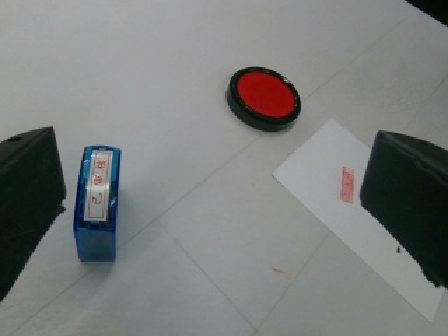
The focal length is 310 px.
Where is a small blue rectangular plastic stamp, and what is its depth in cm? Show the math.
Pixel: (95, 207)
Opposite edges: (76, 202), (116, 204)
Apparent span = sqrt((116 - 76)^2 + (204 - 202)^2) = 40 px
True span: about 1.8 cm
Distance = focal length * true span / apparent span = 310 * 1.8 / 40 = 13.9 cm
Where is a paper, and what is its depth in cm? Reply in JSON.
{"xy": [321, 172], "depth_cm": 25.7}
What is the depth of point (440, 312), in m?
0.216
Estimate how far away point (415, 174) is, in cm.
7.1
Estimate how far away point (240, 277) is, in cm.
19.5
